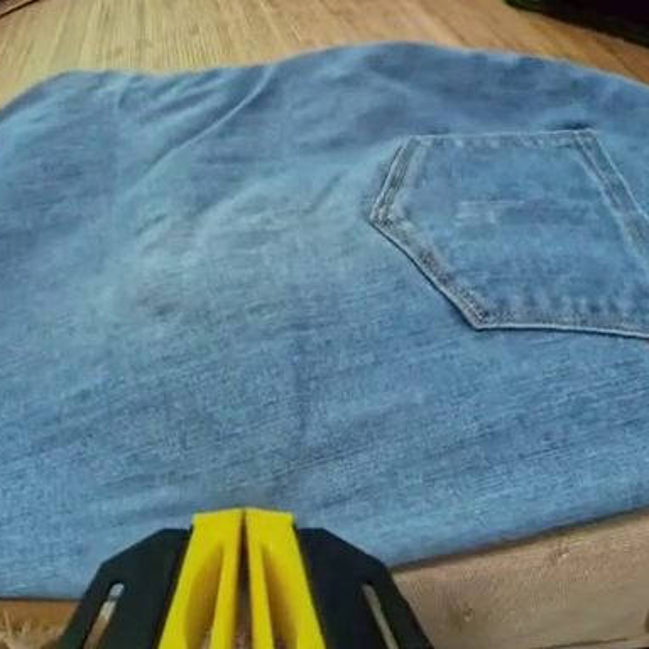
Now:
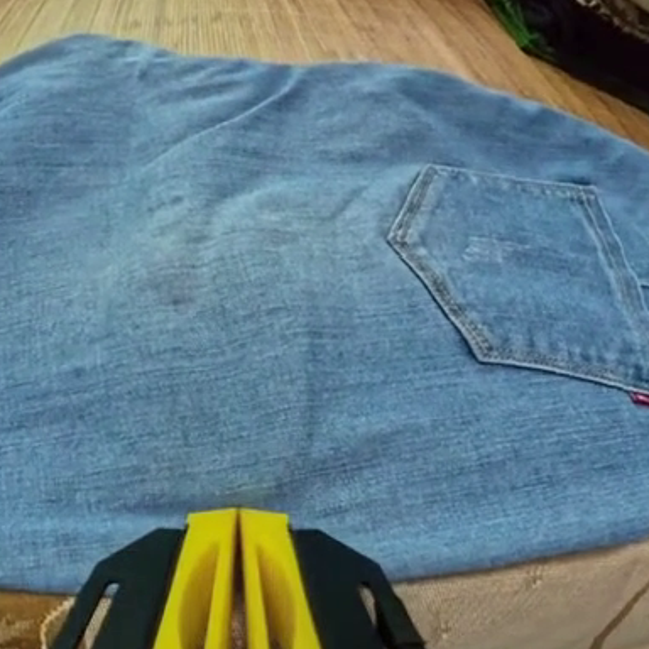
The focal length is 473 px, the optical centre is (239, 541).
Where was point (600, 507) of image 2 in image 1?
[620, 468]
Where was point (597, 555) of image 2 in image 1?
[630, 520]
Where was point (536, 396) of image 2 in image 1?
[541, 356]
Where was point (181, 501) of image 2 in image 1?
[185, 502]
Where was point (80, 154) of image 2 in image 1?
[71, 188]
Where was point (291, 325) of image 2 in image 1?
[275, 320]
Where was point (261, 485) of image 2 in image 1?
[259, 480]
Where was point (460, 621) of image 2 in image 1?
[482, 602]
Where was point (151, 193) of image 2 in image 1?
[137, 214]
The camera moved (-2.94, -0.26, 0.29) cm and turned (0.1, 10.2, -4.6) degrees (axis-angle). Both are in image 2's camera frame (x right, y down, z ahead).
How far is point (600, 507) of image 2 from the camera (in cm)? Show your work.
Match in image 1: (620, 468)
Lens distortion: too large to triangulate
Depth by eye ≈ 14.8 cm
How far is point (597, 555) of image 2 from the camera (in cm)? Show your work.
Match in image 1: (630, 520)
Lens distortion: too large to triangulate
Depth by eye ≈ 17.0 cm
